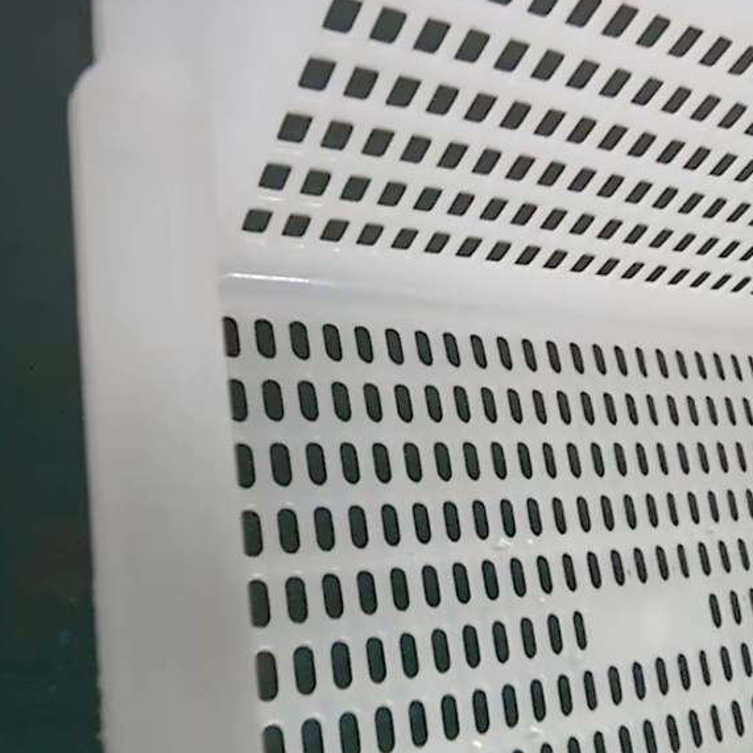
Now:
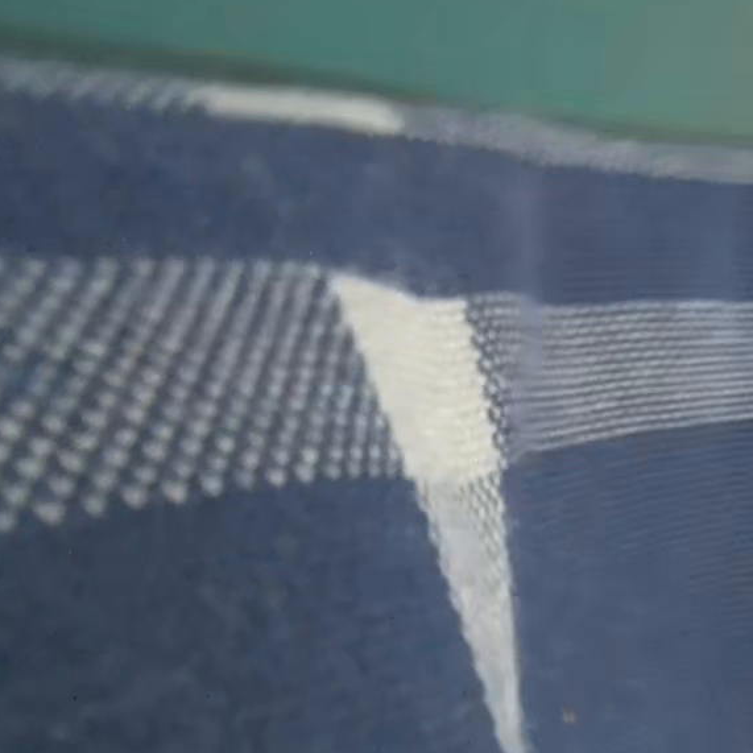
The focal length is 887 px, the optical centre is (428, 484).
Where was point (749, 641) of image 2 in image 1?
out of view
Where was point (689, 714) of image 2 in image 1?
out of view
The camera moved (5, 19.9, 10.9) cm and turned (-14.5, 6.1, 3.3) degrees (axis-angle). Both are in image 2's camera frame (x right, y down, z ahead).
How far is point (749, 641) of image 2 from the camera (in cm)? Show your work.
In image 1: out of view, so can't triangulate
Depth by eye ≈ 13.7 cm
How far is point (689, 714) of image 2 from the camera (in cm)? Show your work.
In image 1: out of view, so can't triangulate
Depth by eye ≈ 13.0 cm
